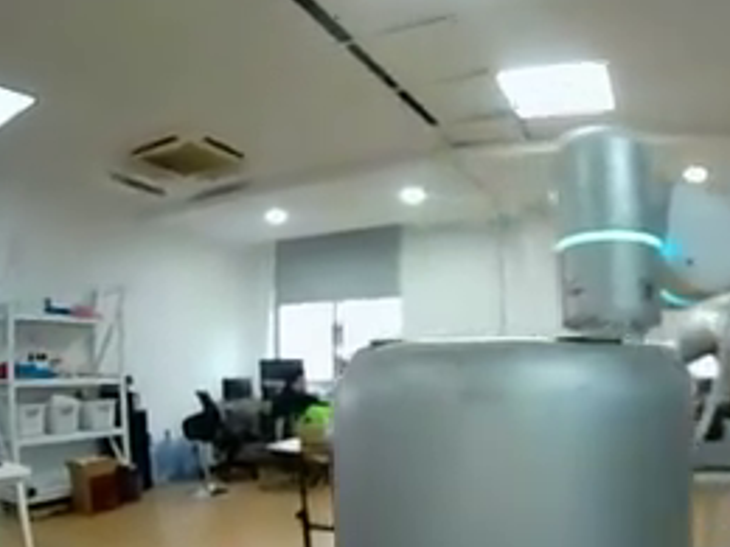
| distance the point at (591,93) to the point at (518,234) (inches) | 84.8 |
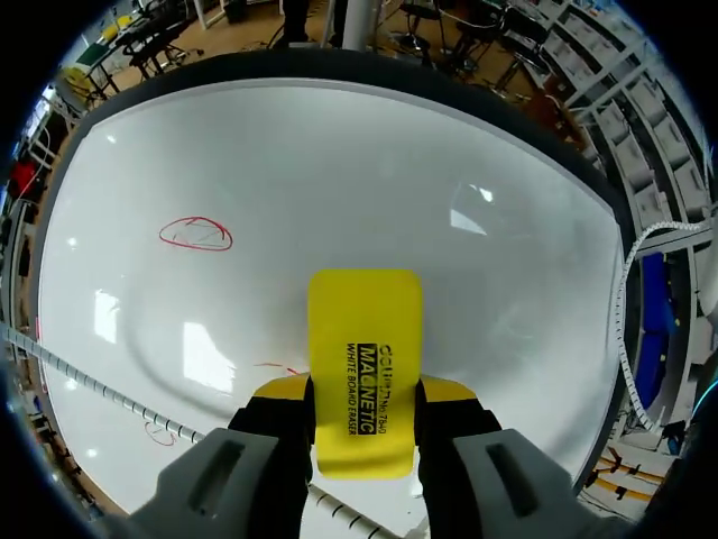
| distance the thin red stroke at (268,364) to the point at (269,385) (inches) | 1.6 |
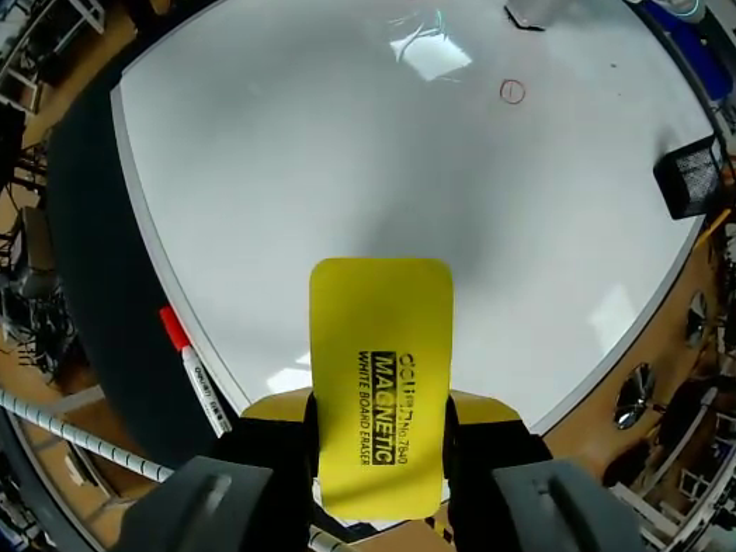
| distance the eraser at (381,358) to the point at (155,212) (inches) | 9.2 |
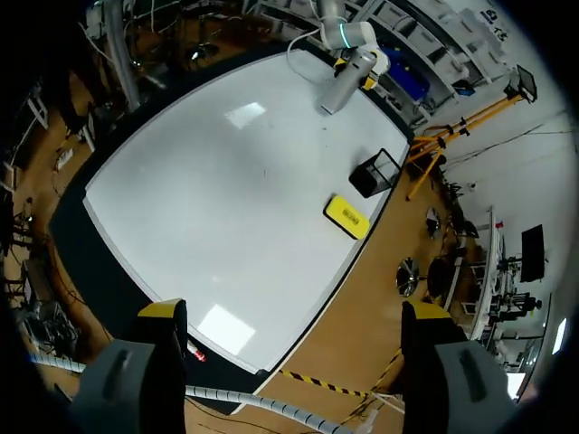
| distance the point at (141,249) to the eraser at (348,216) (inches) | 17.2 |
